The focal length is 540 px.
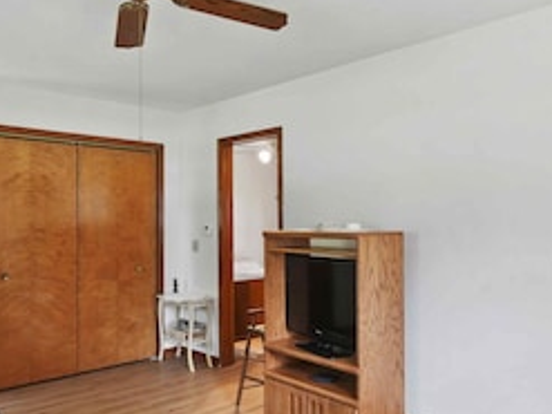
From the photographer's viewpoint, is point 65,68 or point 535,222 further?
point 65,68

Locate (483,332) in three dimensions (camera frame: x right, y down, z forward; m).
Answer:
(1.18, 0.70, 2.90)

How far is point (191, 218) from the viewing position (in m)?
5.22

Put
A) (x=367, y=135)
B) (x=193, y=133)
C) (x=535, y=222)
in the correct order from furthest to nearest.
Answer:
(x=193, y=133) → (x=367, y=135) → (x=535, y=222)

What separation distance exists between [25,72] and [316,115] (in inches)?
82.3

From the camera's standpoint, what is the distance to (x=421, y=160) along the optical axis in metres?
3.22

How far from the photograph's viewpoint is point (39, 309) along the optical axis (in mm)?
4450

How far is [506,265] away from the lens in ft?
9.21

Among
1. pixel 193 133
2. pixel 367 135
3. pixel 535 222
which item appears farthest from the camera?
pixel 193 133

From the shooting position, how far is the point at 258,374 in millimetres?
4416

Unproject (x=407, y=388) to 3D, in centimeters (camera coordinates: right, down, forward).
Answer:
(85, 114, 327)

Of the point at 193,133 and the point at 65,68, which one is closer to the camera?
the point at 65,68

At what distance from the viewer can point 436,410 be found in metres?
3.11

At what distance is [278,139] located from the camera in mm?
4349

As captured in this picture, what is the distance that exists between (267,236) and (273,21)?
1.60 m

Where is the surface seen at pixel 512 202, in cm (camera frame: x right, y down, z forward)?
(129, -2, 279)

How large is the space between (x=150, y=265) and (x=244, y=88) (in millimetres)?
1912

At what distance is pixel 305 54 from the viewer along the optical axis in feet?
11.5

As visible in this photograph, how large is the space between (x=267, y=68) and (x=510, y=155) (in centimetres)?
180

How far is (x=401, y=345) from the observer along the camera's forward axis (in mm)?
3056

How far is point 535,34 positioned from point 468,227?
1.07 meters

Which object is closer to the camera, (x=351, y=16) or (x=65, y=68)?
(x=351, y=16)

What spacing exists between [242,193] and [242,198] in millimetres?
53
